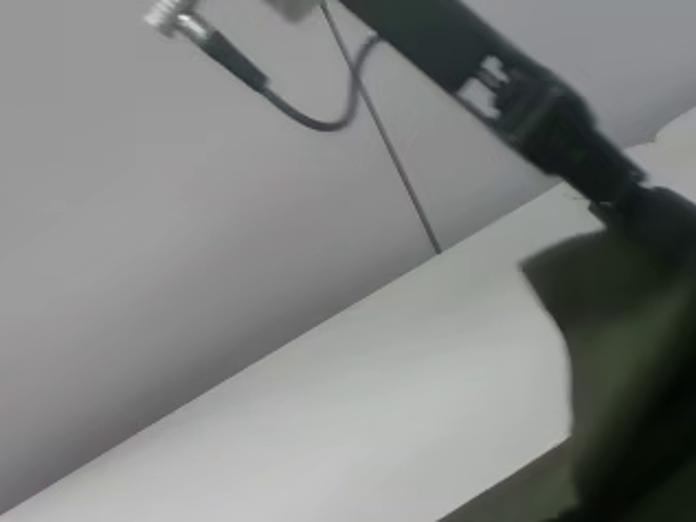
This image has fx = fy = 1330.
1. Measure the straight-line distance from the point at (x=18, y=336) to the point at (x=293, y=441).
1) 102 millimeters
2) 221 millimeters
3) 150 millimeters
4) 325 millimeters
2
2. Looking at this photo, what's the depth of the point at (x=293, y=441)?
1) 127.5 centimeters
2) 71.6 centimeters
2
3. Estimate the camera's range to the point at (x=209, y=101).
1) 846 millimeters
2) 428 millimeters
1
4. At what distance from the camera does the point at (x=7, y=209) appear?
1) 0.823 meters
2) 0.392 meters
1
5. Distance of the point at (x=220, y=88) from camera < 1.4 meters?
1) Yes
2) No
1
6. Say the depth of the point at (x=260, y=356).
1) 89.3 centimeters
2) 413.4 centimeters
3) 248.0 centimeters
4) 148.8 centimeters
1
